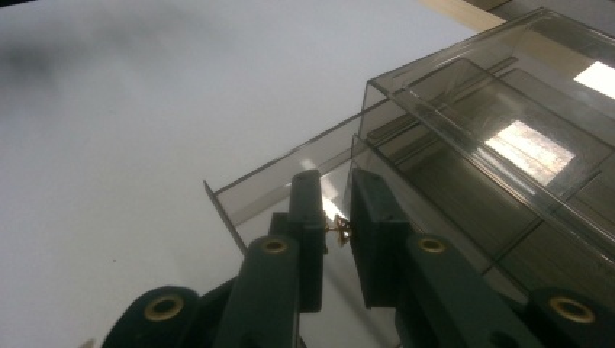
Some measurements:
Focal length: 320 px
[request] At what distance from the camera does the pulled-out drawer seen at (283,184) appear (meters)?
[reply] 0.234
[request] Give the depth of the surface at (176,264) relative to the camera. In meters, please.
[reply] 0.196
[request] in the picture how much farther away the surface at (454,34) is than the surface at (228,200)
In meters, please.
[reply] 0.138
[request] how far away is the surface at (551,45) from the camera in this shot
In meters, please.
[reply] 0.183
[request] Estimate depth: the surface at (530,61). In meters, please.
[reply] 0.192
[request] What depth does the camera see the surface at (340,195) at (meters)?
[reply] 0.229
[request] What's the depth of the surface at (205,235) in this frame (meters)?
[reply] 0.208
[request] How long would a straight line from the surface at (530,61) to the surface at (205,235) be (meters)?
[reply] 0.233
